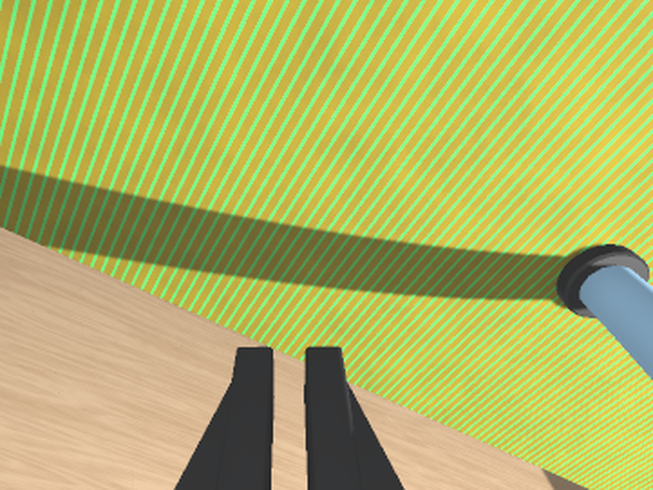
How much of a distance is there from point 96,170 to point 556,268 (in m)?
0.513

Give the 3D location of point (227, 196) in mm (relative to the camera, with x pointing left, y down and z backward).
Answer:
(106, -51, -442)

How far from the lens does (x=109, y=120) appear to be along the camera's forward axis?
1.304 ft

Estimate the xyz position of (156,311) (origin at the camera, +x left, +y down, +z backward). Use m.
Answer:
(0.324, 0.127, -0.786)

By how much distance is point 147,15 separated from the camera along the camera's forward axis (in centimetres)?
35.8

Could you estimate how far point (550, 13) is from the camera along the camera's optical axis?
0.379 metres

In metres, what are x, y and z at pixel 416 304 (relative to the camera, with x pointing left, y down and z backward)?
(-0.107, 0.073, -0.525)

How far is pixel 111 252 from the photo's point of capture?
46.7 cm

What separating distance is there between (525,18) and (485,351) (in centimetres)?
38.2

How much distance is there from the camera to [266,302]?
20.18 inches

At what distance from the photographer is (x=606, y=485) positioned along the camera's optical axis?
72.6 cm

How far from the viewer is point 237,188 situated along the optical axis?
1.441ft

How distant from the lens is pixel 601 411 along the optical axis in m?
0.635

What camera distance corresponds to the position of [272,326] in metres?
0.531
